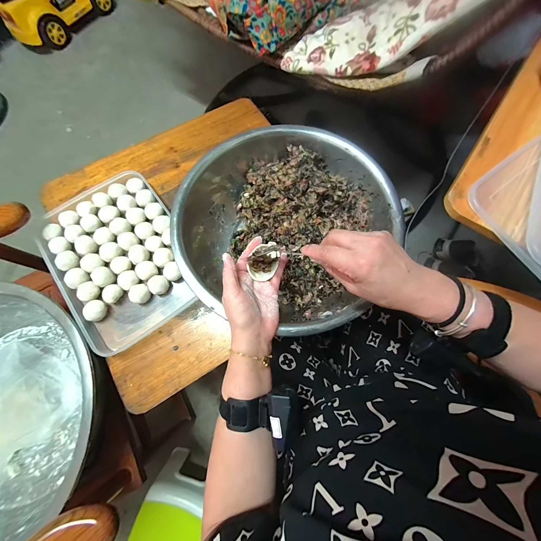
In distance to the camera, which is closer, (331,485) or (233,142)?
(331,485)

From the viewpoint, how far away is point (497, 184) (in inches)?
14.74

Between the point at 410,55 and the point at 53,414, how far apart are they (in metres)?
1.109

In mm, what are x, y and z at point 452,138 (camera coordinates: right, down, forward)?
(891, -644, 1197)

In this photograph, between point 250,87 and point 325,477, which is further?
point 250,87

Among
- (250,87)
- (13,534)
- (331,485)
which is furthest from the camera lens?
(250,87)

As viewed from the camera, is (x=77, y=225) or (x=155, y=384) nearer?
(x=155, y=384)

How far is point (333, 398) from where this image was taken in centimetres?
36.6

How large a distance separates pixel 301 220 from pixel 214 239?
0.188m

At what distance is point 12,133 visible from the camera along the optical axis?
1.226 meters

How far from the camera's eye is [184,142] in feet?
2.027

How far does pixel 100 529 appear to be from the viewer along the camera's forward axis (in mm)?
321

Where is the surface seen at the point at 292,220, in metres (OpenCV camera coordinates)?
(0.043, -0.095, 0.472)

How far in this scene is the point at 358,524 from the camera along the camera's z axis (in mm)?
185

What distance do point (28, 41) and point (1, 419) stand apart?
1.941 m

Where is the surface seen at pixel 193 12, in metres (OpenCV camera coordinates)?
(-0.218, -0.730, 0.692)

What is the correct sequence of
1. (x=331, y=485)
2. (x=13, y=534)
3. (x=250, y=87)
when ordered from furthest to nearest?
(x=250, y=87), (x=13, y=534), (x=331, y=485)

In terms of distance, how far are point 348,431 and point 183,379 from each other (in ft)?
0.997

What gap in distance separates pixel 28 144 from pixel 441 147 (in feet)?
6.688

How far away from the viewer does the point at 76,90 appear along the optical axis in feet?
4.300

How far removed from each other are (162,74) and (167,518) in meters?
1.928

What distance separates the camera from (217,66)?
1379 millimetres

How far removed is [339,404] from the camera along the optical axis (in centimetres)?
34.5
